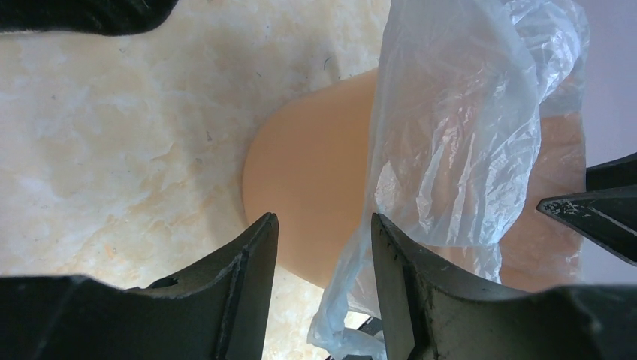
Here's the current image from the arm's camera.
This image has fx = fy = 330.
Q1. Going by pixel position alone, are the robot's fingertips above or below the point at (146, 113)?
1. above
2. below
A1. 2.

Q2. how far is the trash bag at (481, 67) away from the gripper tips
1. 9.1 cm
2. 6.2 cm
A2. 1.

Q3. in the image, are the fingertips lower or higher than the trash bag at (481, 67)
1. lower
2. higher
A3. 1.

